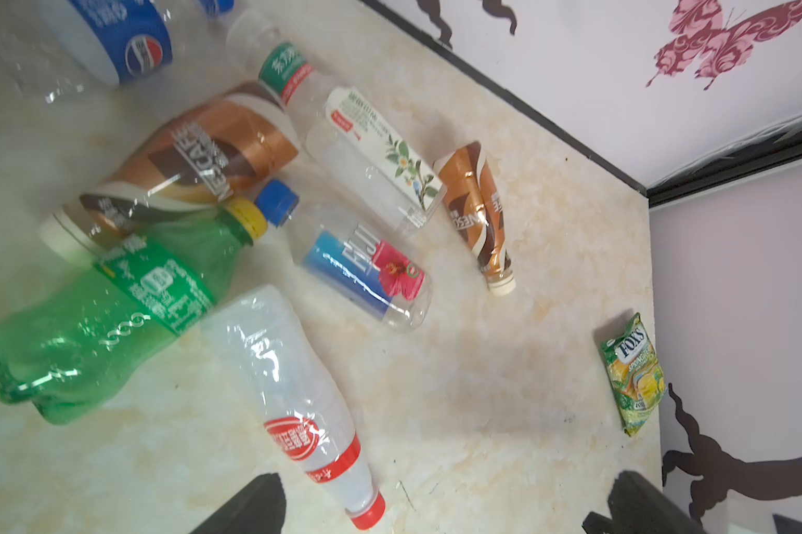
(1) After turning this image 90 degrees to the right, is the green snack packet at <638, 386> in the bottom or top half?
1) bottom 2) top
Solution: 1
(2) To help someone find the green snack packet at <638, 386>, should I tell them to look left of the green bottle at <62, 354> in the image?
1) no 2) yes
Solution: 1
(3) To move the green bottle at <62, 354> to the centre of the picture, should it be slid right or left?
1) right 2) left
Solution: 1
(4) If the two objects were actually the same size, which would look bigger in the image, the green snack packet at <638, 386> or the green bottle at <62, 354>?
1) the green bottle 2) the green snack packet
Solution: 1
